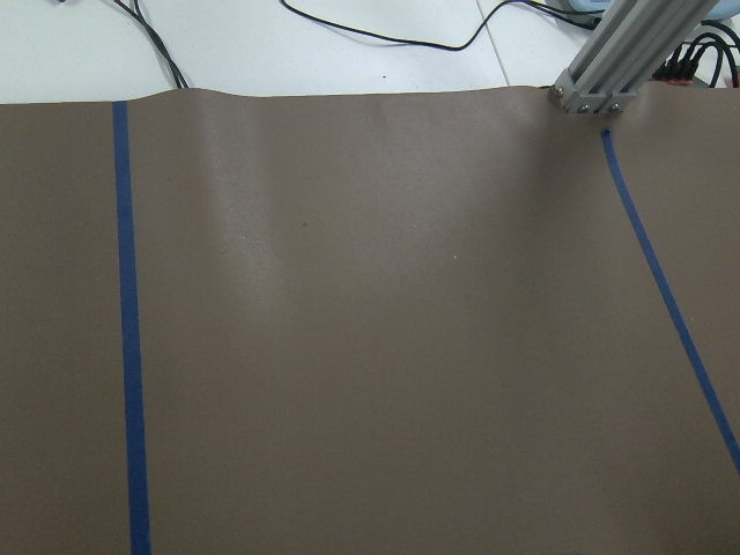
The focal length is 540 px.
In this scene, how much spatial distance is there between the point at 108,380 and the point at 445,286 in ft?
0.76

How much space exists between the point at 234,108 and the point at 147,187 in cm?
9.3

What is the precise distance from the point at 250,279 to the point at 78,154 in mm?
151

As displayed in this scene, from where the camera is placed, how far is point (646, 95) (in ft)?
1.68

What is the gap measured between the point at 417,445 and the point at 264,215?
7.52 inches

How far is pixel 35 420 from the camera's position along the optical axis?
0.31 metres

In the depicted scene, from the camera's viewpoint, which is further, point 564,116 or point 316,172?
point 564,116

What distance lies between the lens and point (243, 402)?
13.14 inches

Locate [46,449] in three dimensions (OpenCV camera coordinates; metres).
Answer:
(-0.183, 0.096, 0.302)

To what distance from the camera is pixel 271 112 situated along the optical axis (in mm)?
421

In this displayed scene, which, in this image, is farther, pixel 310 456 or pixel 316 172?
pixel 316 172

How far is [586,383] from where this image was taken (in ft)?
1.27

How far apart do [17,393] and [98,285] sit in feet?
0.25

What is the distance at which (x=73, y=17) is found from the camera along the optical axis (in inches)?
21.45

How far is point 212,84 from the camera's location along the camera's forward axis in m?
0.55

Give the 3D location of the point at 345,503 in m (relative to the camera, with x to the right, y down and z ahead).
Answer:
(-0.015, 0.135, 0.323)

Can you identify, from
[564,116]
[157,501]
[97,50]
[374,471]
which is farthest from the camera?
[97,50]

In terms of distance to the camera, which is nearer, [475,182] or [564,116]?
[475,182]

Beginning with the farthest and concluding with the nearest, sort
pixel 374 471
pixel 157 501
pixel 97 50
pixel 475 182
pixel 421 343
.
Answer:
pixel 97 50 > pixel 475 182 > pixel 421 343 > pixel 374 471 > pixel 157 501

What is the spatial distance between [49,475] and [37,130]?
235 mm

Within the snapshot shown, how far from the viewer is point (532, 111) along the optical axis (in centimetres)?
47.3

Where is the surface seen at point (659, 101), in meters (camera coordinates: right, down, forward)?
(0.278, -0.171, 0.513)

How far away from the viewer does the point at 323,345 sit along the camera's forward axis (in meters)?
0.36
